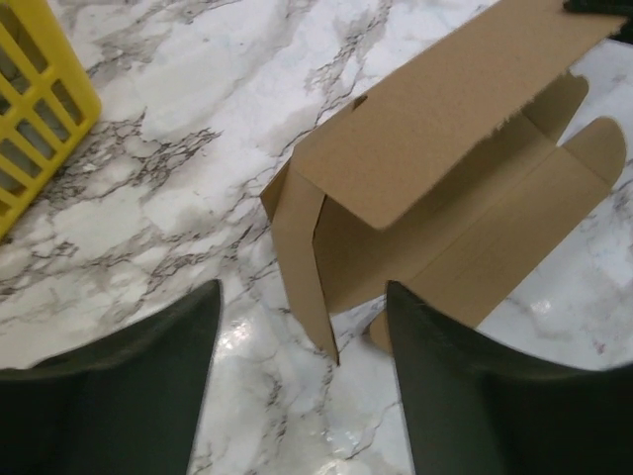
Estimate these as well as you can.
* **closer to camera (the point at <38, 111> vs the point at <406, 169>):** point at <406, 169>
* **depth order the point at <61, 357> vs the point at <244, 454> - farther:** point at <244, 454>
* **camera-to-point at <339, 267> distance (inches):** 10.2
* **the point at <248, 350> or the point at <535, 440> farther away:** point at <248, 350>
